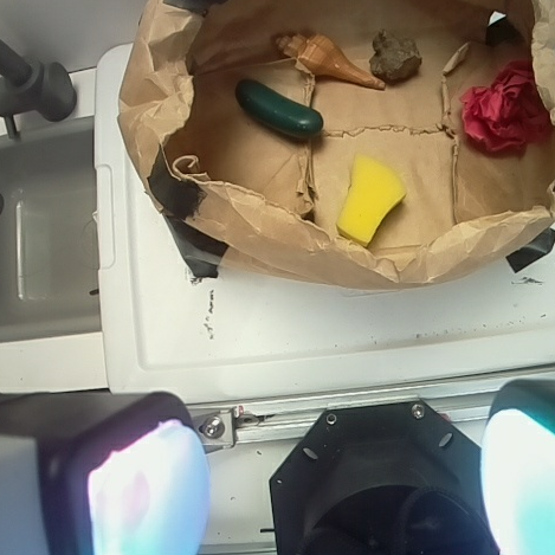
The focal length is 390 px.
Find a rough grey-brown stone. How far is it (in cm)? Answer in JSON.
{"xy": [394, 59], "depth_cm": 27.5}
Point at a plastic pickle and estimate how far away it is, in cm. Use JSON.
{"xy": [278, 109], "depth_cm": 27.3}
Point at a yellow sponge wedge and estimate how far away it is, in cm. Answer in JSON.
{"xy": [369, 200], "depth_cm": 26.0}
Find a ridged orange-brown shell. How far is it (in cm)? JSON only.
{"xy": [321, 59], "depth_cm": 28.1}
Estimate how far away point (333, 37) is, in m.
0.294
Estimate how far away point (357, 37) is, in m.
0.296
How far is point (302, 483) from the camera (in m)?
0.246
